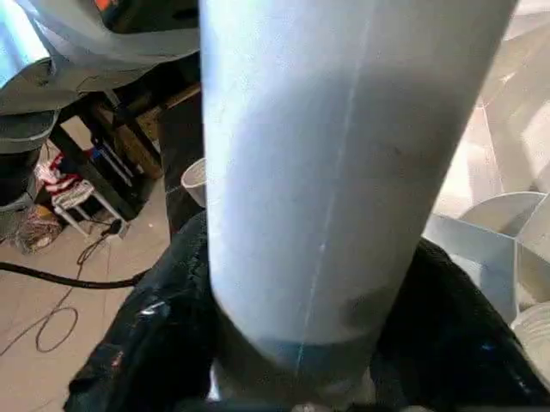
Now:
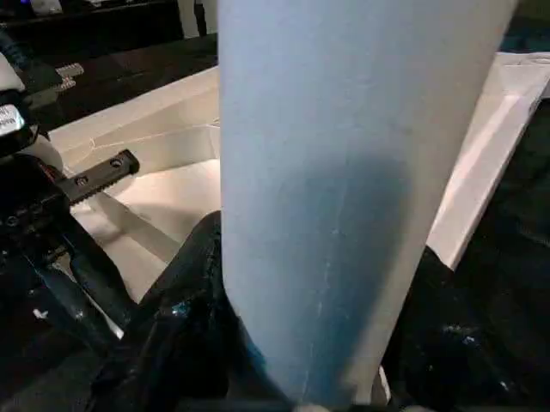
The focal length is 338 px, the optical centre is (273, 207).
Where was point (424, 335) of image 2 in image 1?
on the gripper
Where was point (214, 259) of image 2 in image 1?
on the gripper
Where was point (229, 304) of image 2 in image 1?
on the gripper
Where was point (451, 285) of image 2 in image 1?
on the gripper
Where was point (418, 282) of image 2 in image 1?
on the gripper
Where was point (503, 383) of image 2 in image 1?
on the gripper
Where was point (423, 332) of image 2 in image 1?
on the gripper
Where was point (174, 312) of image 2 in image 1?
on the gripper
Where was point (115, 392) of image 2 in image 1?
on the gripper
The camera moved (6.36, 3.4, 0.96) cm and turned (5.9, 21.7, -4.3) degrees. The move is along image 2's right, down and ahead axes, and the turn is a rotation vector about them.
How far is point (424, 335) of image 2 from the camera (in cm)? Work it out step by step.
In image 1: it moves with the camera, so can't triangulate
Depth ≈ 6.3 cm
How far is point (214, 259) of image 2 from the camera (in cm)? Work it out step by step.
In image 1: it moves with the camera, so can't triangulate
Depth ≈ 7.4 cm
